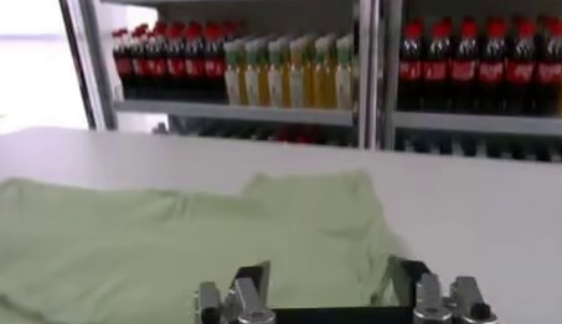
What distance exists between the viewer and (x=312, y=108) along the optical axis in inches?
50.10

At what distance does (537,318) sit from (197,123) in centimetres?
145.8

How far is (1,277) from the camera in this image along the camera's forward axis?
411mm

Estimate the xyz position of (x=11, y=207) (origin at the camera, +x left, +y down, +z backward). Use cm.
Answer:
(34.8, 6.1, -56.7)

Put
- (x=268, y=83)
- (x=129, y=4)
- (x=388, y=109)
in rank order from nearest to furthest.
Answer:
(x=388, y=109) < (x=268, y=83) < (x=129, y=4)

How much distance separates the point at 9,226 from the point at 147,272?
227mm

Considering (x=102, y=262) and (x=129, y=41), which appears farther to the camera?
(x=129, y=41)

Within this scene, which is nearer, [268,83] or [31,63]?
[268,83]

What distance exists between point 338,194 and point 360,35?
0.639 m

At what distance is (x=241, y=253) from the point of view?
1.382 ft

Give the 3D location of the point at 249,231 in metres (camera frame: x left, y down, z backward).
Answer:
(0.034, 0.078, -0.464)

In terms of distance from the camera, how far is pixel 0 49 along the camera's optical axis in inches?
102.16

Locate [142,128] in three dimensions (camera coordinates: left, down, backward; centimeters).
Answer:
(76.6, -18.3, -239.1)

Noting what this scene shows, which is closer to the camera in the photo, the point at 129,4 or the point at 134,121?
the point at 129,4

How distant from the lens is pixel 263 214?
49.6 centimetres

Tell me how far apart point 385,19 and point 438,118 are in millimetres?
306

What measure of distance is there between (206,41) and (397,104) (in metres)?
0.634

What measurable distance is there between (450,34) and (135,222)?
3.139 ft

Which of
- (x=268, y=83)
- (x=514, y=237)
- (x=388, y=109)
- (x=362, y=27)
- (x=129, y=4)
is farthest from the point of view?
(x=129, y=4)

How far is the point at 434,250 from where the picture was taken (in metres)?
0.405

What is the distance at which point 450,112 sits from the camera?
1112 millimetres

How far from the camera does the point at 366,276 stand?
1.212ft

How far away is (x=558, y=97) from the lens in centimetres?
102.0
